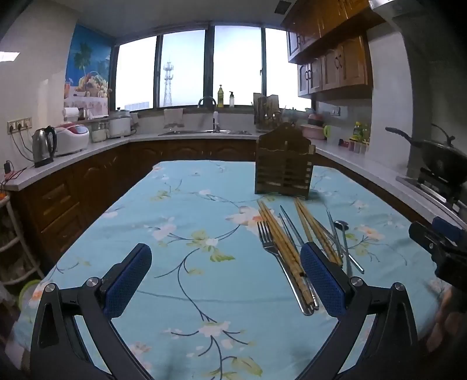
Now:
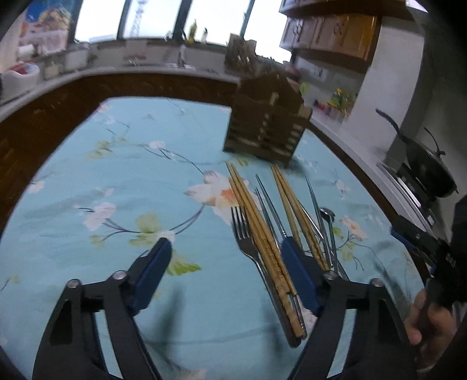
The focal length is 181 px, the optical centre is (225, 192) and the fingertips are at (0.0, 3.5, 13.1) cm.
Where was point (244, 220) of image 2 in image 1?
[267, 231]
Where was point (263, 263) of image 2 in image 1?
[281, 256]
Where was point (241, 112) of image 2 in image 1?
[264, 161]
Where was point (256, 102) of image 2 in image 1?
[272, 151]
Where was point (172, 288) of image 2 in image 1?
[212, 269]
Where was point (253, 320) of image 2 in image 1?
[271, 291]
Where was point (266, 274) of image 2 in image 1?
[284, 262]
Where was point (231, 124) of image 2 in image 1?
[258, 172]
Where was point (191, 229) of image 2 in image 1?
[229, 238]
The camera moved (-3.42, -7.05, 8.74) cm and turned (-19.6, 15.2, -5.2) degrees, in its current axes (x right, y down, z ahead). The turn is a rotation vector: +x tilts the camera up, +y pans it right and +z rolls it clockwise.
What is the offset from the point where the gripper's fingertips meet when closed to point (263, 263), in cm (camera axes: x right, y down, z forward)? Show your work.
Same point in image 1: (281, 256)
Lens distortion: small
Without the rotation = (281, 256) rotated by (19.6, -15.2, 5.2) degrees = (226, 192)
Disparity in y = 192 − 263 = -71 px
Pixels from centre = 192 − 192 = 0 px
Depth = (focal length × move down − pixels from centre × move ahead) / disparity = (181 × (-7.05) − 0 × 8.74) / (-71) = (-1276.05 − 0) / (-71) = -1276.05 / (-71) = 18.0 cm
Right of the camera ≈ 4.1 cm
Down from the camera ≈ 7.6 cm
From the fingertips = (right, down, depth) − fingertips = (4.1, 7.6, 18.0) − (0.0, 3.5, 13.1) = (4.1, 4.1, 4.9) cm
Between the fingers? no
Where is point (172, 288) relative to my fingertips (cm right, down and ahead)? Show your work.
Same point in image 1: (212, 269)
Lens distortion: too large to triangulate
Depth by eye ≈ 14.4 cm
Right of the camera ≈ -4.9 cm
Down from the camera ≈ 8.8 cm
From the fingertips = (right, down, depth) − fingertips = (-4.9, 8.8, 14.4) − (0.0, 3.5, 13.1) = (-4.9, 5.3, 1.3) cm
Between the fingers? no
